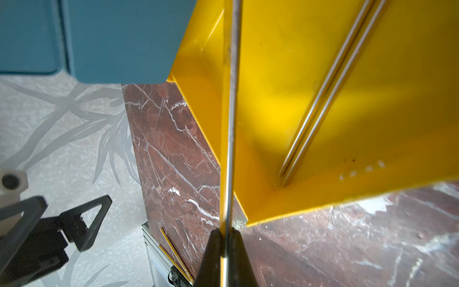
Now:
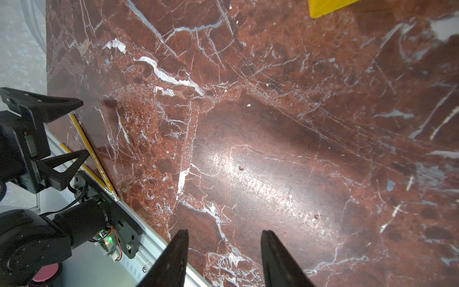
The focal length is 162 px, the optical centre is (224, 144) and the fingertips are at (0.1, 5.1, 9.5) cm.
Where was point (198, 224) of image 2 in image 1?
out of view
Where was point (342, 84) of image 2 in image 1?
[315, 234]
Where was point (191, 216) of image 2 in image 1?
out of view
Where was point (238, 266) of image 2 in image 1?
out of view
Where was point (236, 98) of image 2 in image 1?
[250, 232]
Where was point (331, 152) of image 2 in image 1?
[332, 285]
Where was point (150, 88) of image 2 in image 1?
[198, 218]
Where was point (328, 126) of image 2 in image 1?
[320, 263]
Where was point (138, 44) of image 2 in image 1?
[185, 191]
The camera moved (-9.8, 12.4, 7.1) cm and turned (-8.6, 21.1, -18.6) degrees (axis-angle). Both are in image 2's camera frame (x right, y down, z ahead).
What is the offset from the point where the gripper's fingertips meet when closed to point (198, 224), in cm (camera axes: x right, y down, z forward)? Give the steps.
Match in image 1: out of view, so can't triangulate
Estimated depth ≈ 22.9 cm
Right of the camera ≈ -3.7 cm
Down from the camera ≈ 10.6 cm
Offset = (right, down, depth) − fingertips = (-3.7, 10.6, 22.9) − (0.1, 5.1, 9.5) = (-3.8, 5.5, 13.4) cm
Between the fingers? no
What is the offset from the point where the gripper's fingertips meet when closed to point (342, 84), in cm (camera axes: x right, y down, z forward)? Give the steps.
Match in image 1: (315, 234)
Lens distortion: small, but non-square pixels can throw off triangulation
Estimated depth ≈ 13.4 cm
Right of the camera ≈ 9.9 cm
Down from the camera ≈ -4.7 cm
Offset = (right, down, depth) − fingertips = (9.9, -4.7, 13.4) − (0.1, 5.1, 9.5) = (9.8, -9.8, 3.9) cm
Between the fingers? no
